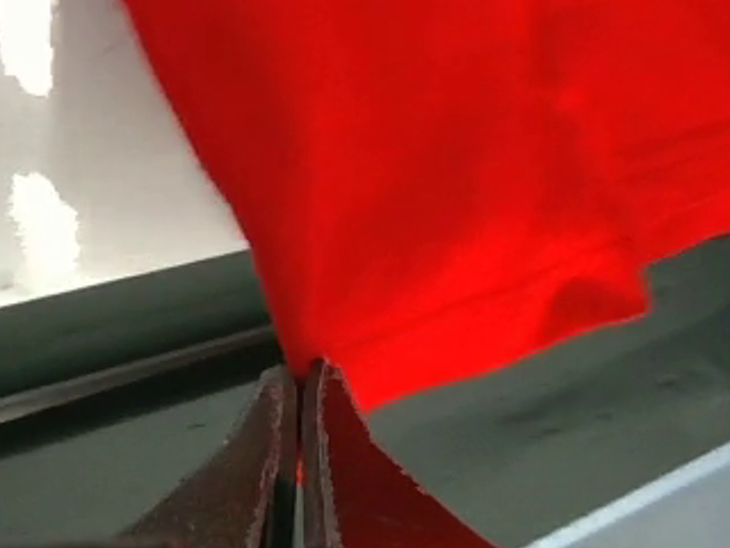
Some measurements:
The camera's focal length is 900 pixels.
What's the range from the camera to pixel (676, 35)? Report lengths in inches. Roughly 9.6 inches.
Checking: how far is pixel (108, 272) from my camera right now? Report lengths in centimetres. About 18.8 centimetres.
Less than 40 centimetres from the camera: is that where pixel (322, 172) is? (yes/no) yes
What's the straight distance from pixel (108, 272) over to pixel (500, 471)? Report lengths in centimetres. Roughly 16.9 centimetres in a straight line.
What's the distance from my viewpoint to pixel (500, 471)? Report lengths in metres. Somewhere near 0.306 metres.
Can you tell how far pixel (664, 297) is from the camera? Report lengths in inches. 12.8 inches.
